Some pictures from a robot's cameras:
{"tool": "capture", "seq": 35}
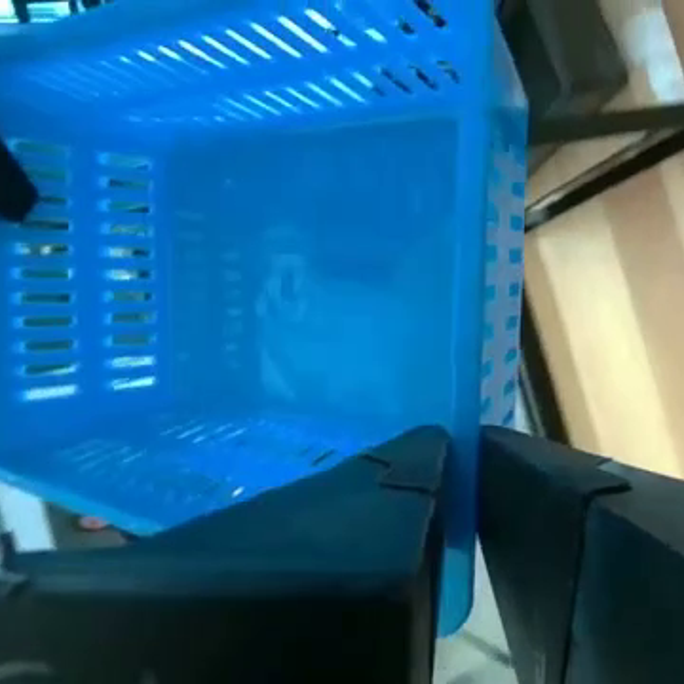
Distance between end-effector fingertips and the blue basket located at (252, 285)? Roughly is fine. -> 11cm
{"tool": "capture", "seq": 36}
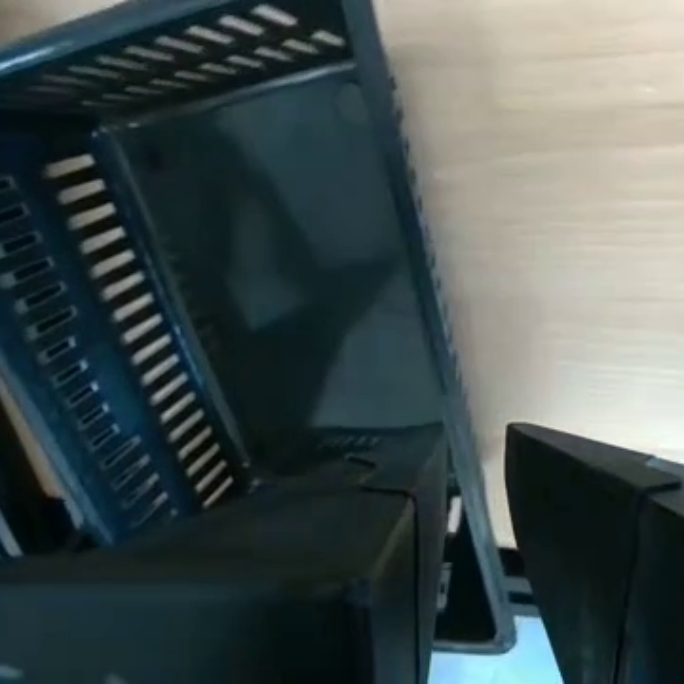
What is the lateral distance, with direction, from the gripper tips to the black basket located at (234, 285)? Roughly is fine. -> 6cm to the left
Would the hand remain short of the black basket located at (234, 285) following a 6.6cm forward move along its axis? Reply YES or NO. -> YES
